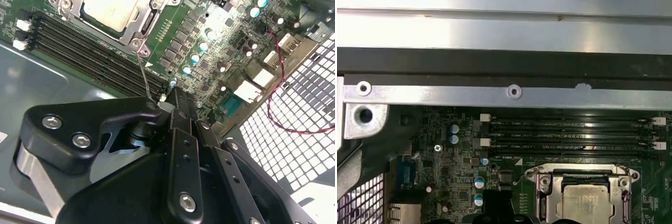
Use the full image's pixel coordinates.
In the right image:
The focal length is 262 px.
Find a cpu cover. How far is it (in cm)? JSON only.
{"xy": [552, 199], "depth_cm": 22.4}
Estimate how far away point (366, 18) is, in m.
0.265
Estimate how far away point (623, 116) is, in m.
0.232
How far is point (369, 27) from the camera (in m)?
0.264
